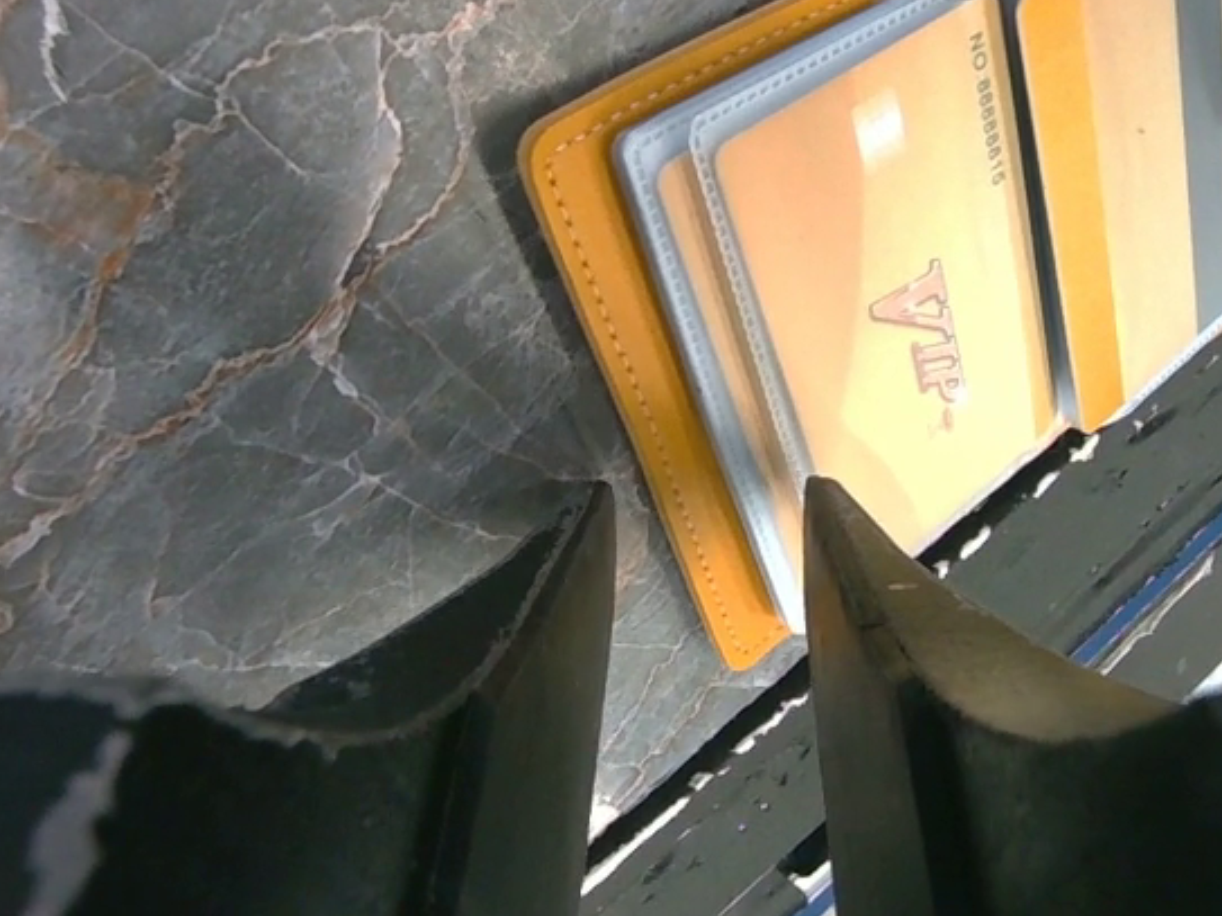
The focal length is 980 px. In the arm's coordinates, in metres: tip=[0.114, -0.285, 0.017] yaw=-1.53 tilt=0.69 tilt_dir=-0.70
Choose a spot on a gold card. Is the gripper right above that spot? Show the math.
Gold card: pixel (872, 181)
Going straight down, the gripper lands at: (693, 493)
Offset right in the picture ≈ 0.028 m
Offset up in the picture ≈ 0.047 m
Picture right, in the arm's axes = (cos(yaw), sin(yaw)) = (cos(-1.53), sin(-1.53)) = (0.041, -0.999)
Picture up, in the arm's axes = (-sin(yaw), cos(yaw)) = (0.999, 0.041)
Move = offset right × picture right + offset up × picture up = 0.028 × (0.041, -0.999) + 0.047 × (0.999, 0.041) = (0.048, -0.026) m
Target = tip + move = (0.114, -0.285) + (0.048, -0.026) = (0.162, -0.311) m
Distance to move = √(0.048² + (-0.026)²) = 0.055 m
Lined up (within 0.02 m)? 0.055 ≥ 0.02, so no
